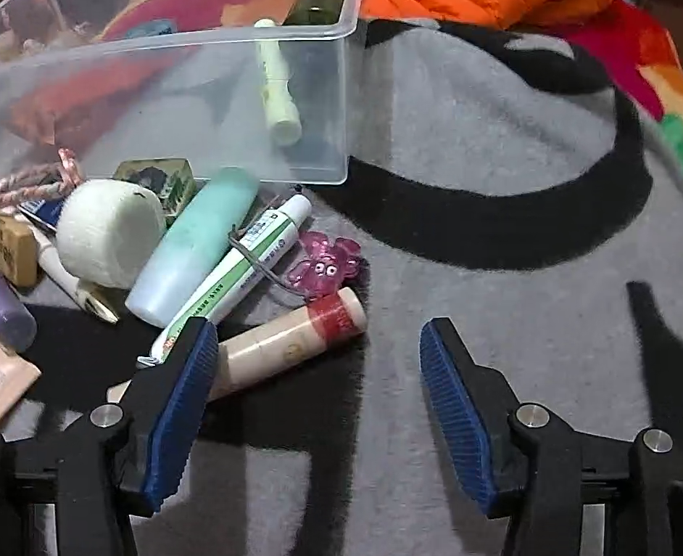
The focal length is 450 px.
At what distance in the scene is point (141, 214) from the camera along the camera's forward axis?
0.484 feet

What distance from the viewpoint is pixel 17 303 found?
0.462 feet

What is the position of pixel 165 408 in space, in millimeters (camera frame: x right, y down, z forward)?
(-34, 27, 81)

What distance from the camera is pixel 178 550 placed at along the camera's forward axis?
4.21 inches

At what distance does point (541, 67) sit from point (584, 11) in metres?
0.353

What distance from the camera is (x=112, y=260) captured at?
0.448 ft

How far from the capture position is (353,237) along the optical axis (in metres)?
0.169

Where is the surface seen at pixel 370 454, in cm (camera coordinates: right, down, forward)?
(0.9, 5.2, 12.5)

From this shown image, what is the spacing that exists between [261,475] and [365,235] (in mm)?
94

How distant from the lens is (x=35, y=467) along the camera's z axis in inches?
2.47

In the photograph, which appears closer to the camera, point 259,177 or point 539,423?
point 539,423

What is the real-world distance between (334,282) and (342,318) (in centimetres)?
1.9

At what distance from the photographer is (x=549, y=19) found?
16.69 inches

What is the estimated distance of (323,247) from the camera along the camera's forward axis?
6.23 inches

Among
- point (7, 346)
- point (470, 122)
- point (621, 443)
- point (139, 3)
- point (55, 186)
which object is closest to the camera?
point (621, 443)

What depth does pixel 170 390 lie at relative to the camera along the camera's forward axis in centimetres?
8.6

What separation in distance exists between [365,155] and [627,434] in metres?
0.155

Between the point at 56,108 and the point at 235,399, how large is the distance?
0.143 m

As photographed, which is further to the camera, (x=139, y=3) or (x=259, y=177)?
(x=139, y=3)

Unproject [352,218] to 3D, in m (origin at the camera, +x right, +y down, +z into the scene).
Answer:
(0.004, -0.023, 0.173)

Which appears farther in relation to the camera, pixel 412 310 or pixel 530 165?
pixel 530 165

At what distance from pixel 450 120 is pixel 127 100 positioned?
14.6 cm

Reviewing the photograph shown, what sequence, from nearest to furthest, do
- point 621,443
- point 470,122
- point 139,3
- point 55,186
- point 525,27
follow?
point 621,443 < point 55,186 < point 470,122 < point 139,3 < point 525,27
